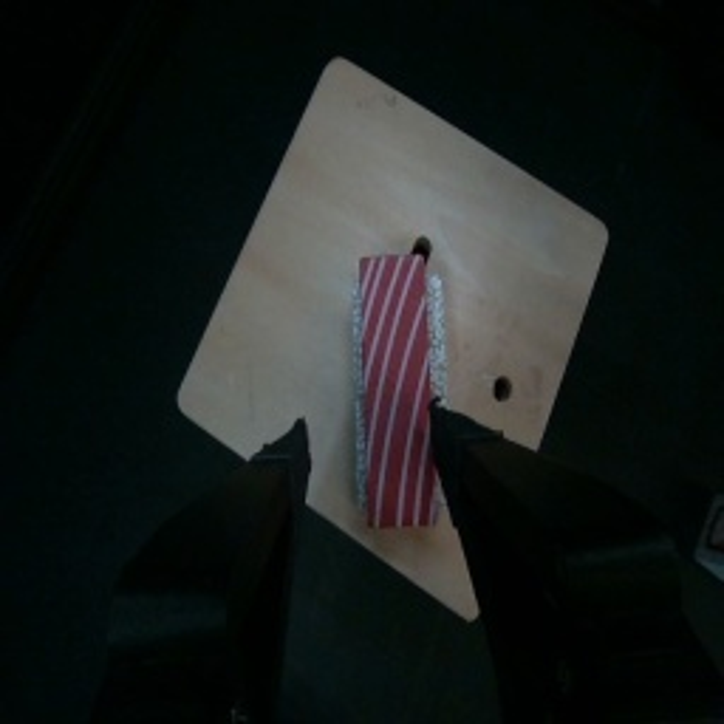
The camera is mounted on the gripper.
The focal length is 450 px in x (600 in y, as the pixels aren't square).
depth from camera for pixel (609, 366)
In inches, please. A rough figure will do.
Approximately 12 inches.

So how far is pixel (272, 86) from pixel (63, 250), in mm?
177 millimeters or so.

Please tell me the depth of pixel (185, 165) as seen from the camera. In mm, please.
323 millimeters, roughly.

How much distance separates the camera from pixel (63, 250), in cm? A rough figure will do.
It's about 32 centimeters away.

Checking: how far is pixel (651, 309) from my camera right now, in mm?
Roughly 299 millimeters.

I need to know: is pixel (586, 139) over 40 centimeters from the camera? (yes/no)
No.

